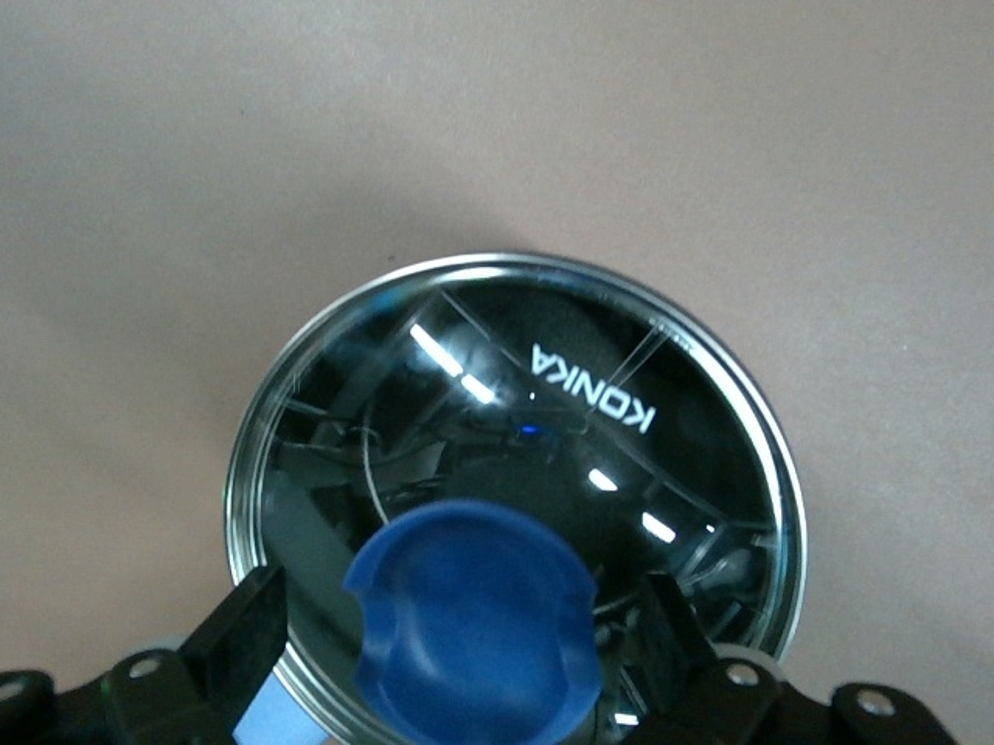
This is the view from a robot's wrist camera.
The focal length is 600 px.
What's the left-right, up-down, front-back correction to get the jaws on the lid at pixel [622, 436] (m)?
Right by 0.047 meters, then up by 0.043 meters, then forward by 0.022 meters
